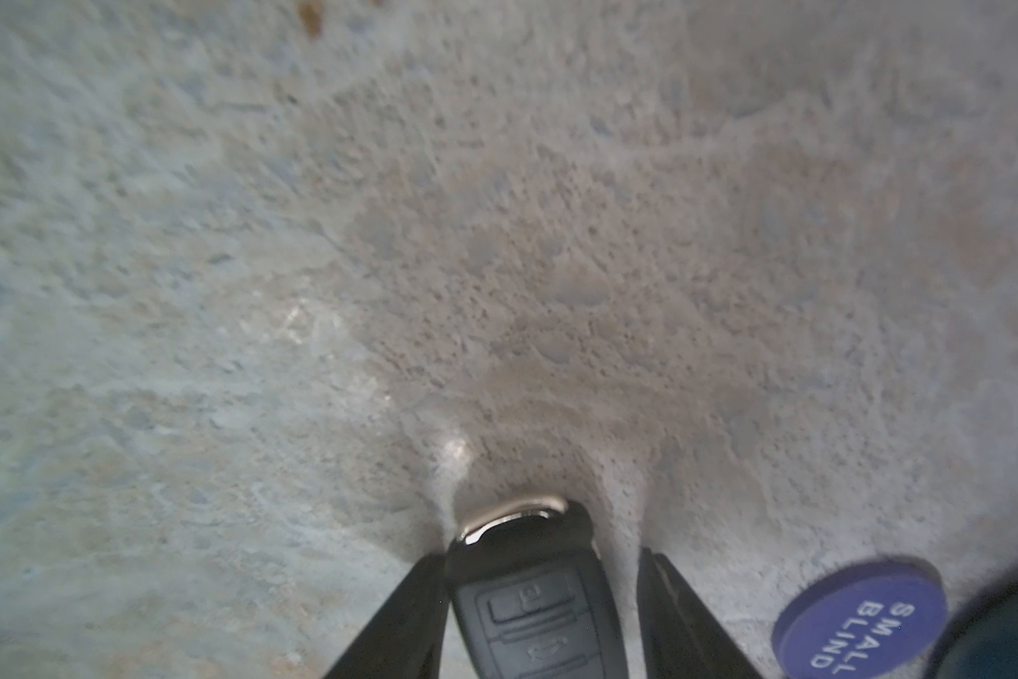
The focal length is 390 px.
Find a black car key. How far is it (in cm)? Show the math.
Pixel: (523, 569)
Opposite edges: (456, 616), (606, 580)
Apparent span = √((606 − 456)² + (616 − 580)²) = 154 px
Real span ≈ 3.0 cm
Distance from the camera = focal length × real span ÷ apparent span = 390 × 3.0 ÷ 154 = 7.6 cm
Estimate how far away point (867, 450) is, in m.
0.087
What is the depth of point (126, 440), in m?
0.074
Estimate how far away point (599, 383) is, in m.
0.076
